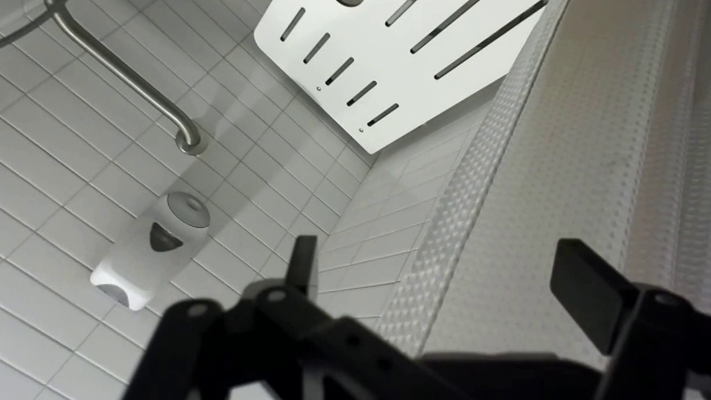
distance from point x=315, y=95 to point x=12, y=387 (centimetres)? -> 103.3 centimetres
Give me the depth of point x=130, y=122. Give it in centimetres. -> 109.8 centimetres
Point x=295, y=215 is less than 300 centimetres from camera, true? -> yes
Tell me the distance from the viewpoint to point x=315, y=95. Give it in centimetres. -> 137.1 centimetres
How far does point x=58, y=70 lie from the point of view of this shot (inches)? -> 40.7 inches
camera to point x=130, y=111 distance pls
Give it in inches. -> 43.4 inches
